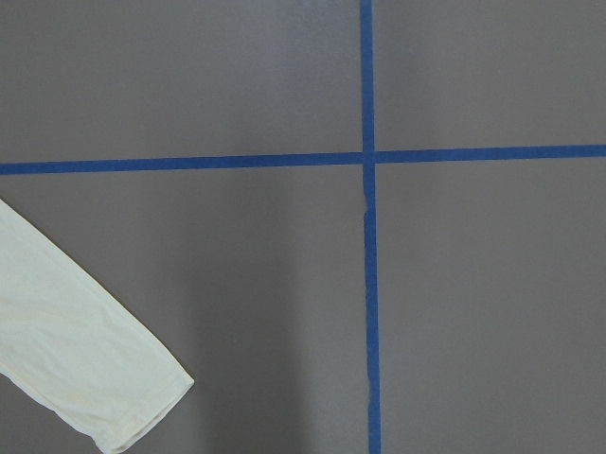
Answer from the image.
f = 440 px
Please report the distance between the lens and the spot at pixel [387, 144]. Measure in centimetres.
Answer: About 36.2 cm
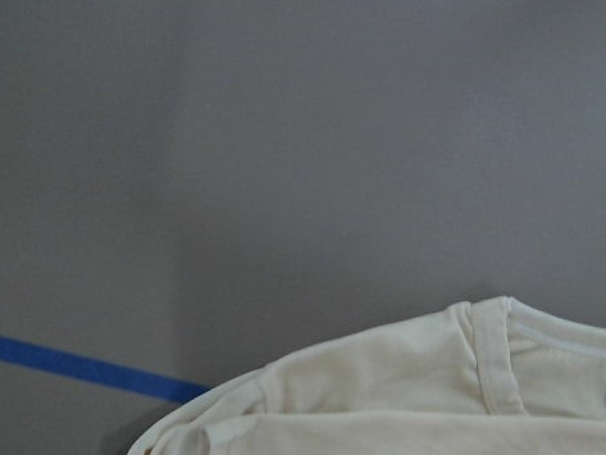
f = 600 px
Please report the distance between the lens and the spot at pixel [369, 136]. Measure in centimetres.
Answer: About 30.3 cm
